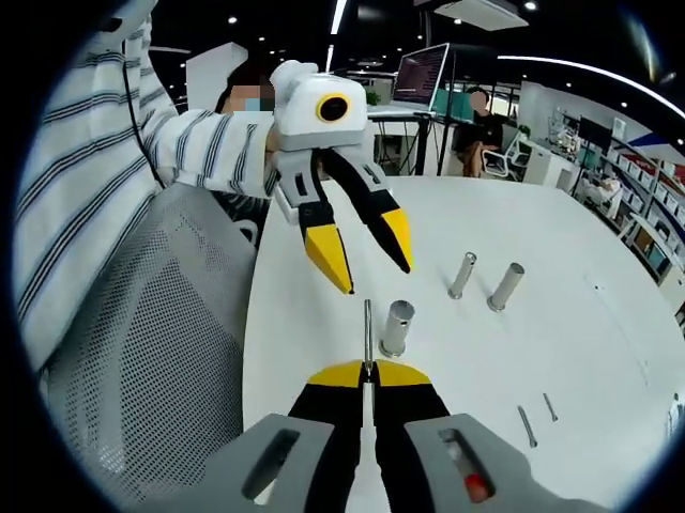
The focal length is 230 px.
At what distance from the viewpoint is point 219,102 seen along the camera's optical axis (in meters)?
0.549

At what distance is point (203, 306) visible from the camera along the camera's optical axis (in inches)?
8.18

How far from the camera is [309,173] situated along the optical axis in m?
0.166

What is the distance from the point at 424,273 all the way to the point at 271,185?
21.8cm

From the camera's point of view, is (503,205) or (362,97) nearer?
(362,97)

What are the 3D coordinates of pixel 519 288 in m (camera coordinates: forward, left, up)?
(0.263, -0.233, -0.038)

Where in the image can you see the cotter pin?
(368, 329)

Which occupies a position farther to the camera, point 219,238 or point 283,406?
point 219,238

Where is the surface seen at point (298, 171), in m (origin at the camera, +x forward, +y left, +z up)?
(0.165, 0.046, 0.071)

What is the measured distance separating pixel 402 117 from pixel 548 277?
0.517m

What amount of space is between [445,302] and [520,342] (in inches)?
4.24

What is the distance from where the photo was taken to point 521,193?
1.782 ft

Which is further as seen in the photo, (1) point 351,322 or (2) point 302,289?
(2) point 302,289

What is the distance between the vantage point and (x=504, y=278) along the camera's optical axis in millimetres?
216

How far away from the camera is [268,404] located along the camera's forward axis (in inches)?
6.29

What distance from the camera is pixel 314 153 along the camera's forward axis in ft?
0.593

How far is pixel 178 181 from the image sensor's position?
21.1 cm

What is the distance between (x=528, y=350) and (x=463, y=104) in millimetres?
1792
